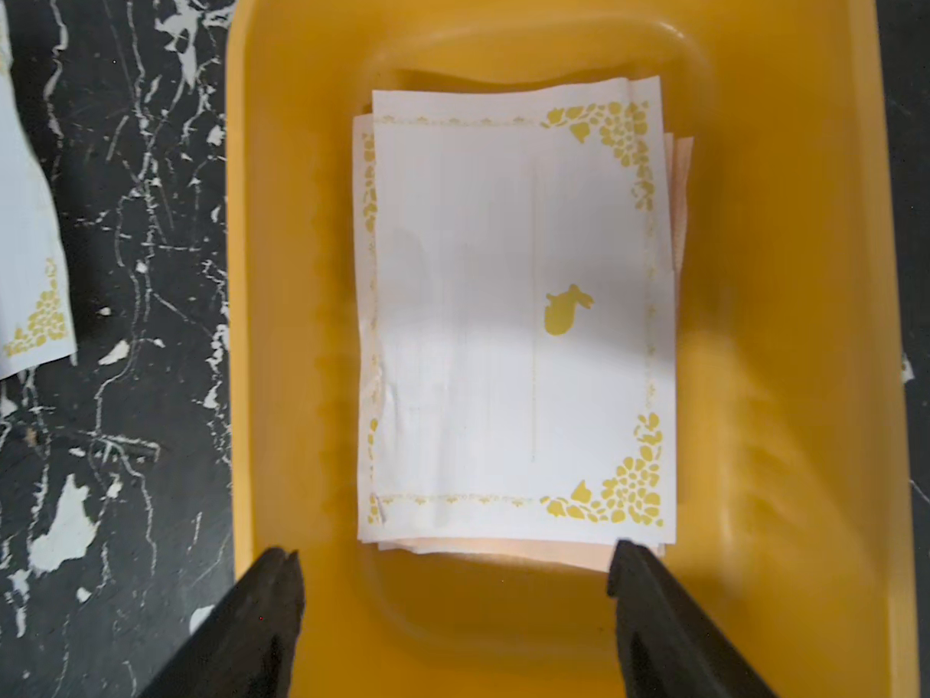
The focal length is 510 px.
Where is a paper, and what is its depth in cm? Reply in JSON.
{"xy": [509, 323], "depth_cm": 17.1}
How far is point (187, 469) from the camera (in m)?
0.212
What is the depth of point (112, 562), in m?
0.215
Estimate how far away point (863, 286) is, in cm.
12.3
